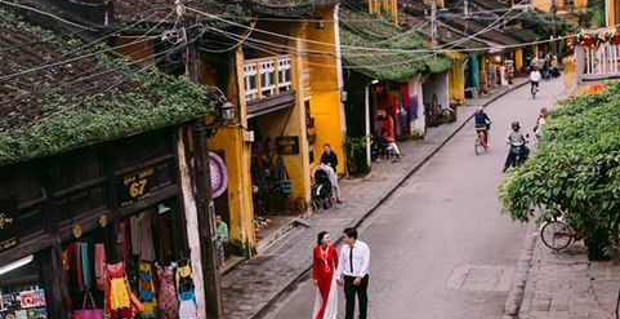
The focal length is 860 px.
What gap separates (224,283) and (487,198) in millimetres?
10562

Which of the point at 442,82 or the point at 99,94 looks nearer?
the point at 99,94

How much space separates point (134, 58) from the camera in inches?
634

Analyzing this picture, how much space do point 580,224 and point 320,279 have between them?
5679mm

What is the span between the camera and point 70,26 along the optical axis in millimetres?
15105

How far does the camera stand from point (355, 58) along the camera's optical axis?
2998cm

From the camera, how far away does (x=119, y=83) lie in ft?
45.4

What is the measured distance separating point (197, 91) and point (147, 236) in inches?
106

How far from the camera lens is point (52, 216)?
11.7m

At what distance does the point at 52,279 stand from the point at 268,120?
539 inches

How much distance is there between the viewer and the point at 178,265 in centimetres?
1444

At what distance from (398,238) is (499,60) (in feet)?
137

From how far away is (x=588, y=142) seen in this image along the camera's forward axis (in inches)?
456

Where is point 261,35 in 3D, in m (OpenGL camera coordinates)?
(-1.33, 3.37, -23.26)

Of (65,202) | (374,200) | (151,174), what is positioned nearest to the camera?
(65,202)

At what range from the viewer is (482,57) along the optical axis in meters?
56.9

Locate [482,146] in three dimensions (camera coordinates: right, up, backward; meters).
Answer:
(6.68, 0.52, -34.10)

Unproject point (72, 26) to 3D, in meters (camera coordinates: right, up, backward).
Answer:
(-4.26, 2.39, -15.09)

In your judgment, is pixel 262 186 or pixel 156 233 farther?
pixel 262 186

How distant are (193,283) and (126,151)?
2.72 m

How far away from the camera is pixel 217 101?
15259 mm

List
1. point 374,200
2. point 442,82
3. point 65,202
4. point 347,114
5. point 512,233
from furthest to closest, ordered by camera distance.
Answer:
point 442,82, point 347,114, point 374,200, point 512,233, point 65,202

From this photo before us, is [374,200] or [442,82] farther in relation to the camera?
[442,82]
